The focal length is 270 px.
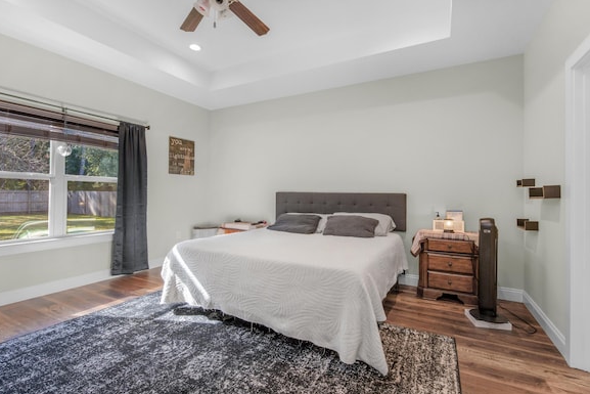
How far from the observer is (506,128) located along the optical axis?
303 cm

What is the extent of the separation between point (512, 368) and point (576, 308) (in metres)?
0.58

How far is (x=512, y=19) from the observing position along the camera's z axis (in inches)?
95.1

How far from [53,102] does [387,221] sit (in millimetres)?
4101

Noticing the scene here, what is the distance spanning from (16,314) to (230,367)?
234 centimetres

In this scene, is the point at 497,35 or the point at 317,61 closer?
the point at 497,35

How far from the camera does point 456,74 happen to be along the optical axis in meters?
3.26

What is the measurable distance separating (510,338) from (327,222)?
1983mm

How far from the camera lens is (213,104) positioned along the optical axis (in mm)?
4889

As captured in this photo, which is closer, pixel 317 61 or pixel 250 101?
pixel 317 61

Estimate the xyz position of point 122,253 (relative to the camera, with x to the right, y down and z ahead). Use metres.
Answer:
(-2.34, 0.76, 3.73)

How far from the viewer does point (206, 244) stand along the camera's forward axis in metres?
2.64

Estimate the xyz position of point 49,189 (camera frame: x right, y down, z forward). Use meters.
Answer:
(-2.87, -0.09, 3.22)

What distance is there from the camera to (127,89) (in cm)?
380

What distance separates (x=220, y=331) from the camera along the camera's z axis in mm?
2300

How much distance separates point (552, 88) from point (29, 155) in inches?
200

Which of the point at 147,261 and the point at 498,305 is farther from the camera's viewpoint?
the point at 147,261

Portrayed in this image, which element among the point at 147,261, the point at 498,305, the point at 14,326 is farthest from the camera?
the point at 147,261

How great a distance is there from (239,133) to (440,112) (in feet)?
10.4

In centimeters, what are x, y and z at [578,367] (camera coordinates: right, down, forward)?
(185, 111, 179)

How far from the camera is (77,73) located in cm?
328

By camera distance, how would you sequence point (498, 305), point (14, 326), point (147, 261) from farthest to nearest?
point (147, 261) > point (498, 305) > point (14, 326)

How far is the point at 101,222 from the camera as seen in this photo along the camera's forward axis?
12.3 ft
